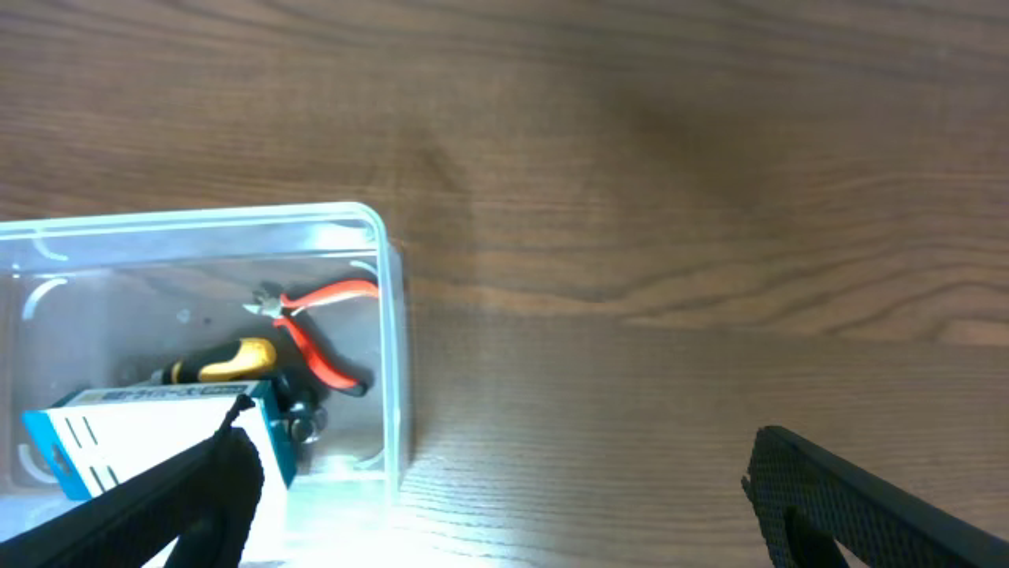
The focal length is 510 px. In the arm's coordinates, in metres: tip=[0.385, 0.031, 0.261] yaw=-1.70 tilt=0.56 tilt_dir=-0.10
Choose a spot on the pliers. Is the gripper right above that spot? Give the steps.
Pliers: at (275, 306)
Spot straight below the gripper: (508, 381)
Offset right in the picture ≈ -0.170 m
Offset up in the picture ≈ 0.053 m
Picture right, in the arm's axes = (cos(yaw), sin(yaw)) = (cos(-1.70), sin(-1.70)) = (-0.129, -0.992)
Picture up, in the arm's axes = (-sin(yaw), cos(yaw)) = (0.992, -0.129)
Move = offset right × picture right + offset up × picture up = -0.170 × (-0.129, -0.992) + 0.053 × (0.992, -0.129) = (0.075, 0.162) m
New position = tip + move = (0.385, 0.031) + (0.075, 0.162) = (0.460, 0.193) m
Distance to move = √(0.075² + 0.162²) = 0.179 m
Lined up (within 0.02 m)? 0.179 ≥ 0.02, so no
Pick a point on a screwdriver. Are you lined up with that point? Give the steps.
Screwdriver: at (243, 357)
Spot straight below the gripper: (508, 381)
Offset right in the picture ≈ -0.175 m
Offset up in the picture ≈ 0.017 m
Picture right, in the arm's axes = (cos(yaw), sin(yaw)) = (cos(-1.70), sin(-1.70)) = (-0.129, -0.992)
Picture up, in the arm's axes = (-sin(yaw), cos(yaw)) = (0.992, -0.129)
Move = offset right × picture right + offset up × picture up = -0.175 × (-0.129, -0.992) + 0.017 × (0.992, -0.129) = (0.039, 0.171) m
New position = tip + move = (0.385, 0.031) + (0.039, 0.171) = (0.424, 0.202) m
Distance to move = √(0.039² + 0.171²) = 0.175 m
Lined up (within 0.02 m)? 0.175 ≥ 0.02, so no
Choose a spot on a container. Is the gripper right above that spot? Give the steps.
Container: at (128, 286)
Spot straight below the gripper: (508, 381)
Offset right in the picture ≈ -0.283 m
Offset up in the picture ≈ 0.068 m
Picture right, in the arm's axes = (cos(yaw), sin(yaw)) = (cos(-1.70), sin(-1.70)) = (-0.129, -0.992)
Picture up, in the arm's axes = (-sin(yaw), cos(yaw)) = (0.992, -0.129)
Move = offset right × picture right + offset up × picture up = -0.283 × (-0.129, -0.992) + 0.068 × (0.992, -0.129) = (0.104, 0.272) m
New position = tip + move = (0.385, 0.031) + (0.104, 0.272) = (0.489, 0.303) m
Distance to move = √(0.104² + 0.272²) = 0.291 m
Lined up (within 0.02 m)? 0.291 ≥ 0.02, so no
